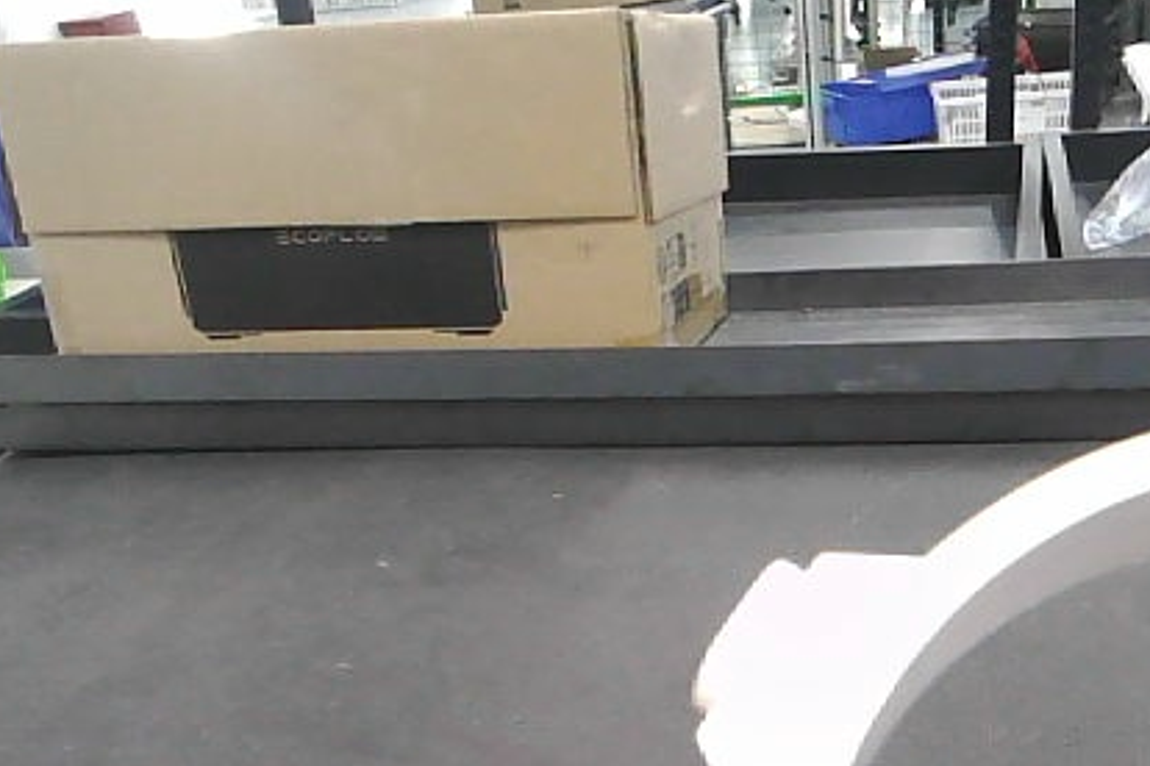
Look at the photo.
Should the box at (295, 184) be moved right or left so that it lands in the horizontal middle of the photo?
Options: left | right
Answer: right
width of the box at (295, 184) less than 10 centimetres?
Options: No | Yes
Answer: No
